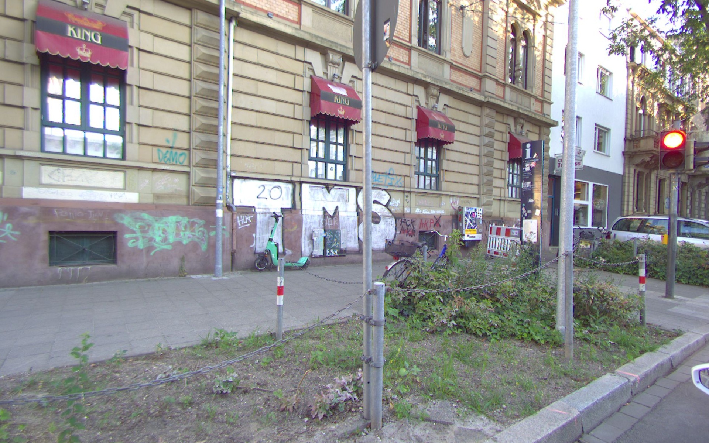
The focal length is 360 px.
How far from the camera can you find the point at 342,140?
9212mm

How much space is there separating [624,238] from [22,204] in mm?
14596

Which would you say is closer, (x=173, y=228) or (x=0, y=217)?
(x=0, y=217)

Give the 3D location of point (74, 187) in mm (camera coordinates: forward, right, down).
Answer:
(5934, -4617, -575)

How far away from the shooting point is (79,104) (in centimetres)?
608

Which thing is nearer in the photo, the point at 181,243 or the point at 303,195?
the point at 181,243

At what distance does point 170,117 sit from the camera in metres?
6.79

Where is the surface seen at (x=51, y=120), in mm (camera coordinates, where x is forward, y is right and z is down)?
(5877, -4934, -1606)

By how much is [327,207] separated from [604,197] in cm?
1710

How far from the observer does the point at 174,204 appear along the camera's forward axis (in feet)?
22.2

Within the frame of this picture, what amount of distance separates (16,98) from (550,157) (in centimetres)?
1683

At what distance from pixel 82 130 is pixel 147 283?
275cm

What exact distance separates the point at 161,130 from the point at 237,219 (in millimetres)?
2095

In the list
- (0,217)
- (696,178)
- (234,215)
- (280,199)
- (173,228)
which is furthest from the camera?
(696,178)

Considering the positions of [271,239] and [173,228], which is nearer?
[173,228]

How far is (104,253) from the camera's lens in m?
6.29

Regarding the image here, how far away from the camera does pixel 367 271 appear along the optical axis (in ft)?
26.1

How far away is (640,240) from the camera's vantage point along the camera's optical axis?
1206 centimetres

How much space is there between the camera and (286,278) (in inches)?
265

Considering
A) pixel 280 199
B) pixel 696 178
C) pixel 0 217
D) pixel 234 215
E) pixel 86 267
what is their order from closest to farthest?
1. pixel 0 217
2. pixel 86 267
3. pixel 234 215
4. pixel 280 199
5. pixel 696 178

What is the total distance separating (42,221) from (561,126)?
7459 mm

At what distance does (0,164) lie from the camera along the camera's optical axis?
17.9 feet

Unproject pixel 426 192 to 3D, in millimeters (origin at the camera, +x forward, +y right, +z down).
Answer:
(10925, 2084, -912)
